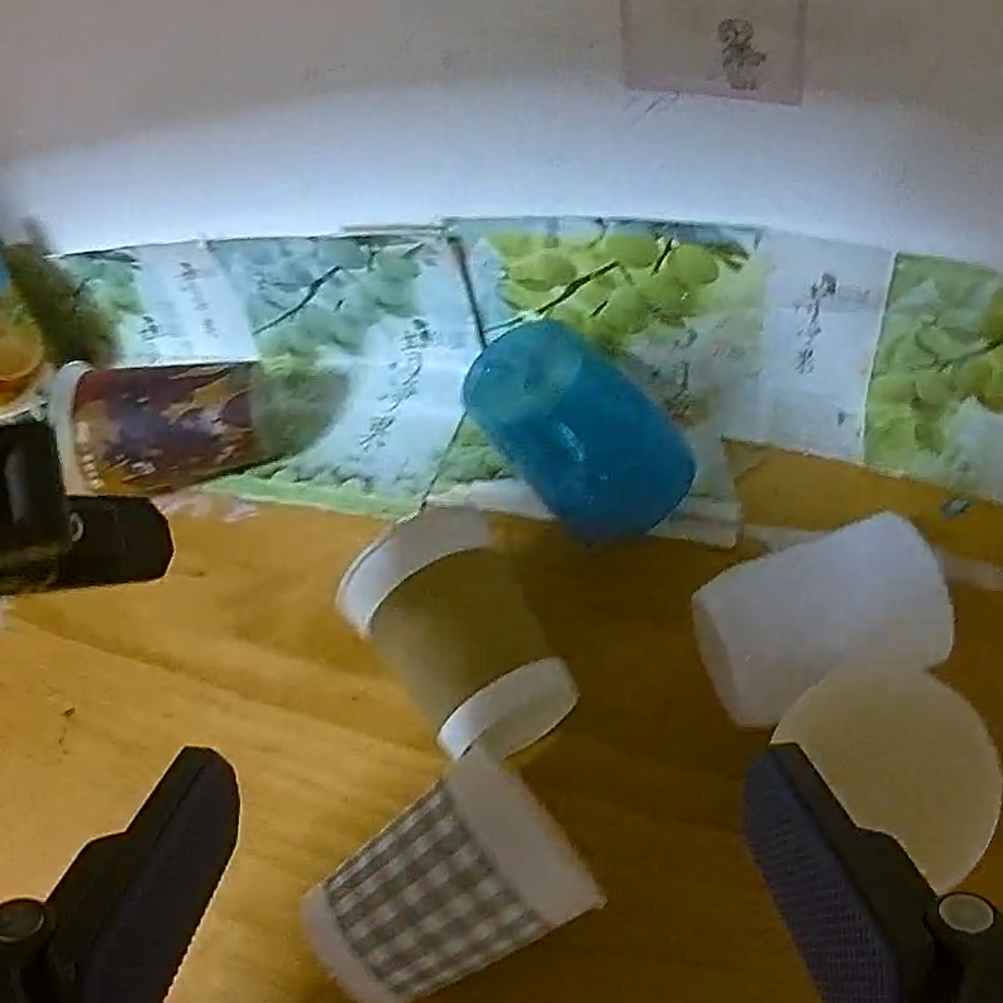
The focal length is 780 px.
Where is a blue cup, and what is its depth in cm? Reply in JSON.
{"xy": [591, 444], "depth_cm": 32.9}
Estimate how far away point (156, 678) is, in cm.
36.0
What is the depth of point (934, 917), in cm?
7.1
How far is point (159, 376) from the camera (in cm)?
38.7
